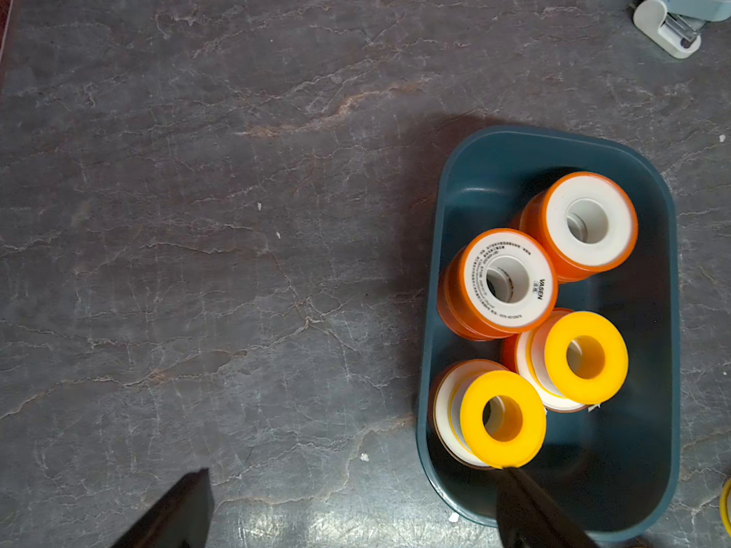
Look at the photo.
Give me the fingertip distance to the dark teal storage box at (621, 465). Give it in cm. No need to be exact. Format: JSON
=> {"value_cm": 25}
